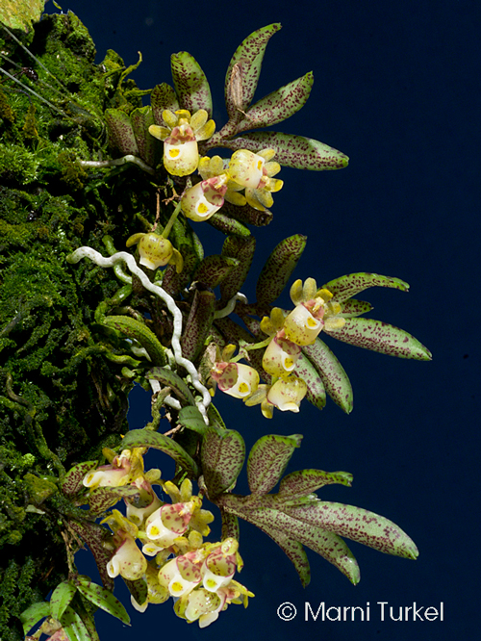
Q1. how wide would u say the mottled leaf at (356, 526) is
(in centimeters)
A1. 0.5 centimetres

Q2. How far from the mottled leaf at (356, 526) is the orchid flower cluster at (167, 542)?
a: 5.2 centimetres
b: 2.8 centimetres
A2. b: 2.8 centimetres

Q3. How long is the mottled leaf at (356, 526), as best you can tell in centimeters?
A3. 2.1 centimetres

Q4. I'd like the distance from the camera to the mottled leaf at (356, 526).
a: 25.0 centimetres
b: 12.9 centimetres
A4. b: 12.9 centimetres

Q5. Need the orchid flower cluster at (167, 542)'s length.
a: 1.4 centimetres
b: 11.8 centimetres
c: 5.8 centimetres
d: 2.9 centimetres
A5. d: 2.9 centimetres

